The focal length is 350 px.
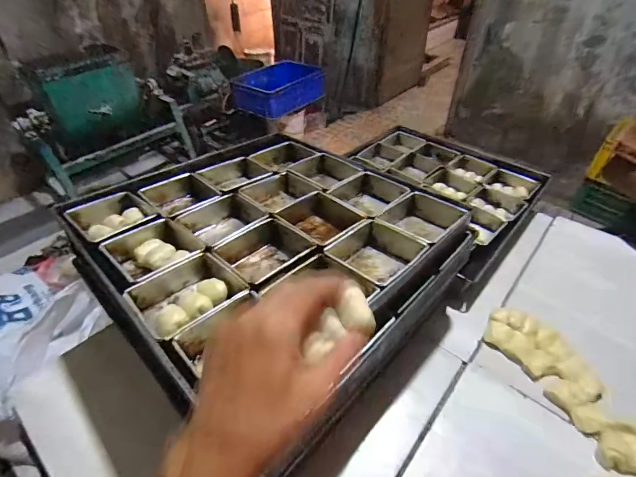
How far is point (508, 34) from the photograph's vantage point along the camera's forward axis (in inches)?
89.96

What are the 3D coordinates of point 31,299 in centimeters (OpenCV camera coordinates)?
(-118.6, 25.1, 145.4)

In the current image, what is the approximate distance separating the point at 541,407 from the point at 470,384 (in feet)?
0.322

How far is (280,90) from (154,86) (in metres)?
0.844

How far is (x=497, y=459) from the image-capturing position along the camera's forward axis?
0.461 m

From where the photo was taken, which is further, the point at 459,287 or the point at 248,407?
the point at 459,287

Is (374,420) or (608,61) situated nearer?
(374,420)

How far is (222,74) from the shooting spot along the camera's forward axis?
8.442ft

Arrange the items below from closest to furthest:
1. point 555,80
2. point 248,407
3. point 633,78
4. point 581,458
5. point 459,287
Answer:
point 248,407
point 581,458
point 459,287
point 633,78
point 555,80

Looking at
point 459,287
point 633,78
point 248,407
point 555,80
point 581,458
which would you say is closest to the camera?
point 248,407

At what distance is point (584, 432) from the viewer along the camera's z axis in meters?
0.478

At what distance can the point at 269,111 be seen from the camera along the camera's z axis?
2.505 meters

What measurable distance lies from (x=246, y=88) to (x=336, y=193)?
2079mm

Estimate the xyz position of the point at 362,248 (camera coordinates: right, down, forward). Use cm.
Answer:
(6.6, 1.5, 52.5)

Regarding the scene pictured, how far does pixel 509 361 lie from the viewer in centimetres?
56.5

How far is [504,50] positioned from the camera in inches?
92.27

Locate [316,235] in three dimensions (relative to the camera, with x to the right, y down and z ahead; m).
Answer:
(-0.002, -0.005, 0.550)

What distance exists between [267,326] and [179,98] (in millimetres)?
2619

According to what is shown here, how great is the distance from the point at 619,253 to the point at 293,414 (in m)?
0.864

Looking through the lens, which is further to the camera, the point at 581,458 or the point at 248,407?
the point at 581,458

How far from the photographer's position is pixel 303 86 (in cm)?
262.3

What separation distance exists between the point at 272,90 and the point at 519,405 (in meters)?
2.416

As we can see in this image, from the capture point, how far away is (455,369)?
1.829ft
